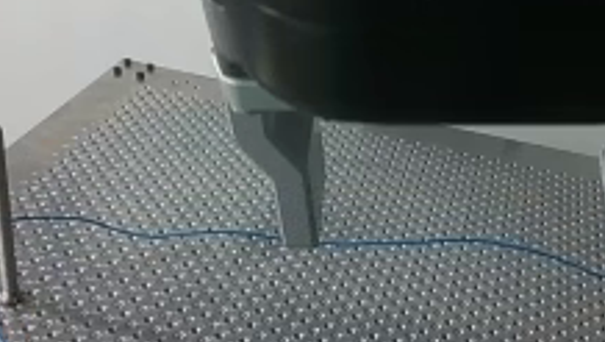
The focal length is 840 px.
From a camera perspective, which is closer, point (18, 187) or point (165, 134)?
point (18, 187)

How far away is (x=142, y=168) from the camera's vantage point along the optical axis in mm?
909

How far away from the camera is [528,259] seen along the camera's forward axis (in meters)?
0.819

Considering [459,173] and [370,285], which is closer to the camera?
[370,285]

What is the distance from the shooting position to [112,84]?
3.523 ft

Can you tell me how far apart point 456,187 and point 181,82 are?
386mm

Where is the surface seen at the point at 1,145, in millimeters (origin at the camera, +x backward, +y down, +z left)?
(-644, -18, 216)

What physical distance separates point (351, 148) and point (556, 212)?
0.813 ft

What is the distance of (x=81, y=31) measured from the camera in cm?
167.3

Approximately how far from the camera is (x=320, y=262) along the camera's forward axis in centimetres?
78.7

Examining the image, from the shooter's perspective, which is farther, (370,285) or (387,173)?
(387,173)

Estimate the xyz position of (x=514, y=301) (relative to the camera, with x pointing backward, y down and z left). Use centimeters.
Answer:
(-75.8, 12.0, -19.5)

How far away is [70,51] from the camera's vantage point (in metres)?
1.702

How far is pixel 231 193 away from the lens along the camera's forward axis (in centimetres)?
88.0

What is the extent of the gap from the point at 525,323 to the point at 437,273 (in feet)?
0.321

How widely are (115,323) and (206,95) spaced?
0.434 metres

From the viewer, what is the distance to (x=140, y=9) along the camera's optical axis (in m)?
1.612
